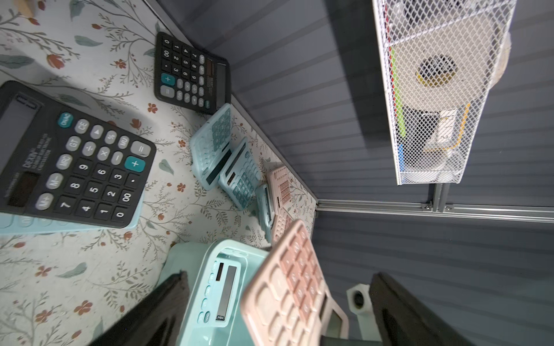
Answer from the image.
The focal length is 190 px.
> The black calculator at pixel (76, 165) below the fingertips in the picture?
no
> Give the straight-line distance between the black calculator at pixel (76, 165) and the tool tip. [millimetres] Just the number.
272
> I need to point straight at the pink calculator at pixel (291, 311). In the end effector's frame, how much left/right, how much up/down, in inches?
0.5 to the right, then 3.2 down
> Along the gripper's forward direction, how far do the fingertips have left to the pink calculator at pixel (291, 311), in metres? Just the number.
0.033
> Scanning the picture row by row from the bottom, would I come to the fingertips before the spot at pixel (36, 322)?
no
